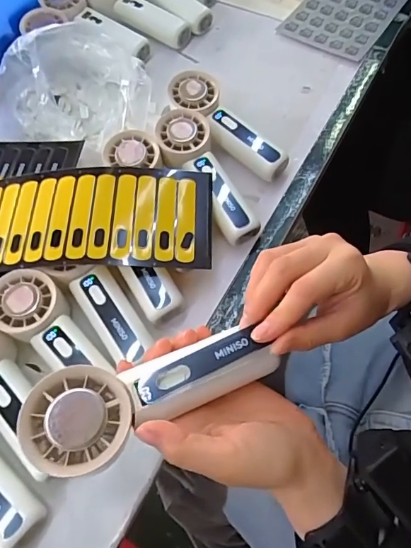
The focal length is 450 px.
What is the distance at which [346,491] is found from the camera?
28.1 centimetres

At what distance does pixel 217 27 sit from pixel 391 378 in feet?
1.722

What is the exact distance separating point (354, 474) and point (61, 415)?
0.611ft

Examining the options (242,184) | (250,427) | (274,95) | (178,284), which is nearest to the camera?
(250,427)

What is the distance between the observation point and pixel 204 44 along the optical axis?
0.614m

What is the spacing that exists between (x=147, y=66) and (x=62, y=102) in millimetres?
119

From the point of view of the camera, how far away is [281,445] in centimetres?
26.3

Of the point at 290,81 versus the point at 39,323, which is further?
the point at 290,81

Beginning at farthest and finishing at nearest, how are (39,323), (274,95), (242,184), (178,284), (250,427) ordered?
(274,95) > (242,184) > (178,284) > (39,323) > (250,427)

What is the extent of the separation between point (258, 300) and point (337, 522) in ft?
0.464

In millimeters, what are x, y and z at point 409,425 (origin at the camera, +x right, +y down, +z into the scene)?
(192, 141, 409)

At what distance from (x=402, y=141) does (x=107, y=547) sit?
2.978 ft

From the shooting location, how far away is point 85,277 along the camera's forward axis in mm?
422

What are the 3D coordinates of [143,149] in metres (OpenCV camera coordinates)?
(-0.062, -0.129, 0.462)

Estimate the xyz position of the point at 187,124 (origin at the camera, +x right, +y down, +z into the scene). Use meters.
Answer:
(-0.018, -0.159, 0.469)

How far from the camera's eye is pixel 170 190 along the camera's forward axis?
0.452 m

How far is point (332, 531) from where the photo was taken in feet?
0.883

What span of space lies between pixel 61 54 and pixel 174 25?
155 mm

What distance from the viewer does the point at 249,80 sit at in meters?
0.566

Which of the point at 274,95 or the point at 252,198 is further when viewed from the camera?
the point at 274,95

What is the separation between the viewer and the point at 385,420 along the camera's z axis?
437 millimetres

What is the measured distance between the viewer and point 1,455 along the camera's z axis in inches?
15.45

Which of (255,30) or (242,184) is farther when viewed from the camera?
(255,30)
